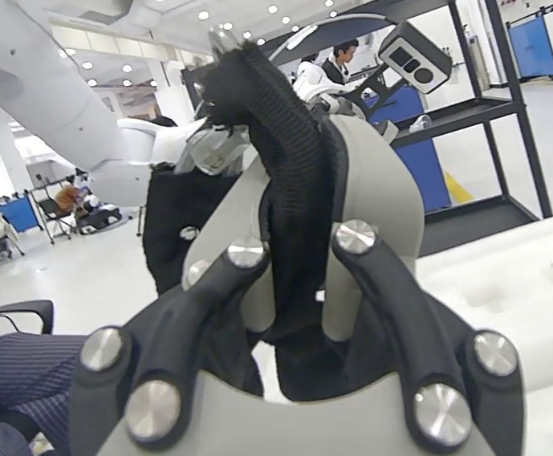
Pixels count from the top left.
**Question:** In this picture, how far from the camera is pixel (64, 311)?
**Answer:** 3065 millimetres

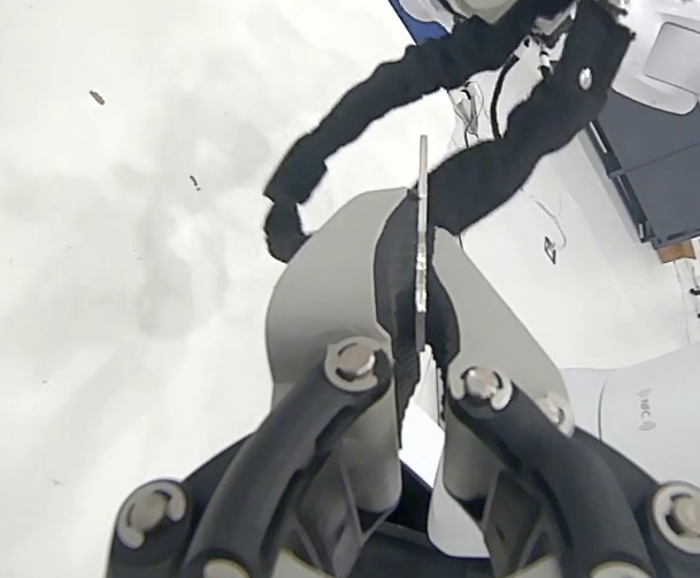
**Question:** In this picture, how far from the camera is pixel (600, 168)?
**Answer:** 4441 millimetres

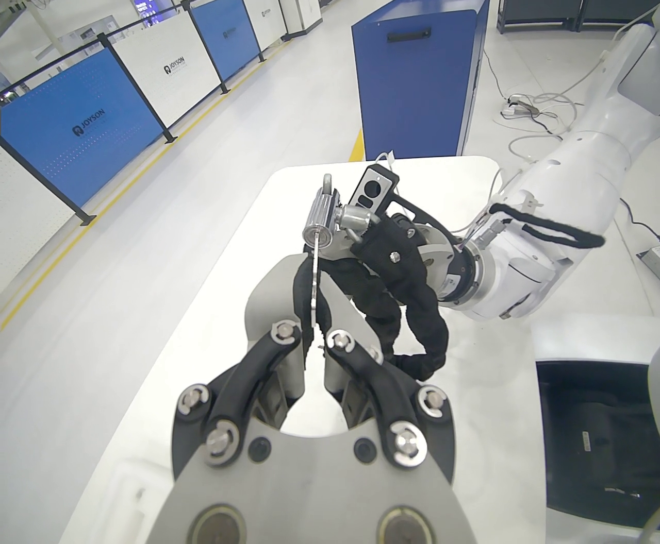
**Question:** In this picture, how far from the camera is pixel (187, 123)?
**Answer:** 3173 millimetres

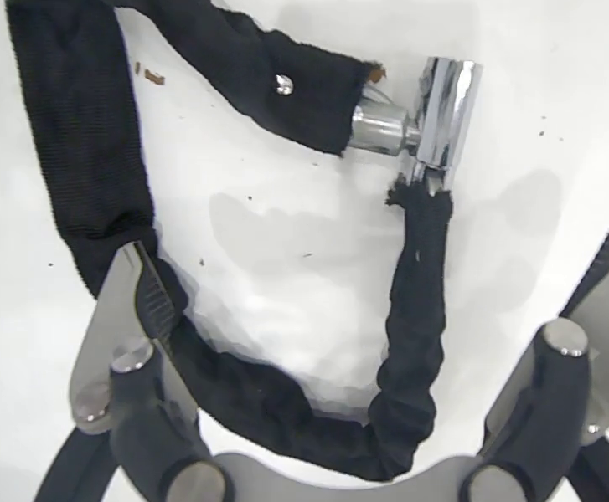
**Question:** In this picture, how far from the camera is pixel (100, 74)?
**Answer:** 141 millimetres

